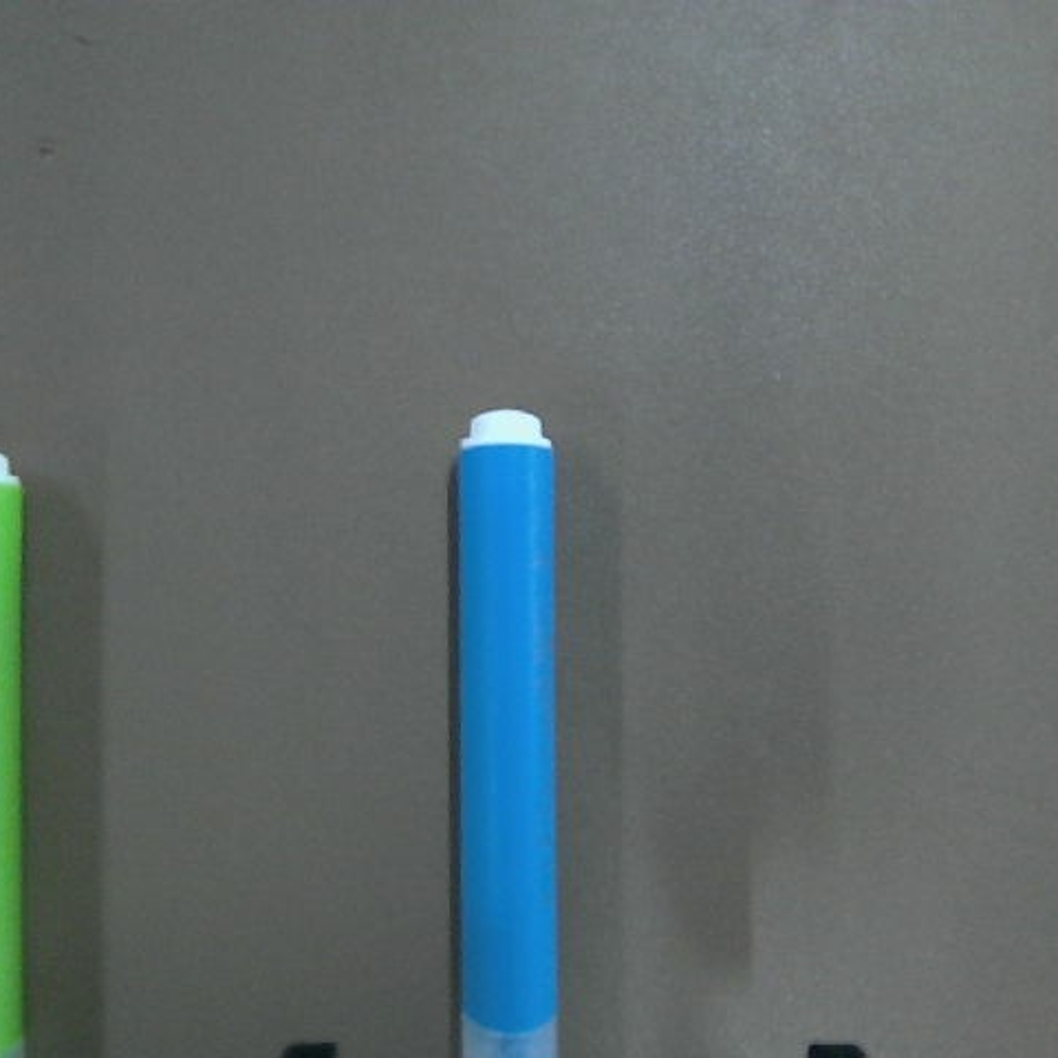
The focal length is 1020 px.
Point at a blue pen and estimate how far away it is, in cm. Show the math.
Position in the image: (508, 457)
Opposite edges: (462, 734), (554, 733)
Apparent span = √((554 - 462)² + (734 - 733)²) = 92 px
Real span ≈ 1.5 cm
Depth = focal length × real span / apparent span = 1020 × 1.5 / 92 = 16.6 cm
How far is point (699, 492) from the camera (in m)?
0.17
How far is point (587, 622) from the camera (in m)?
0.17
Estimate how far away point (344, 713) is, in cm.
17.4
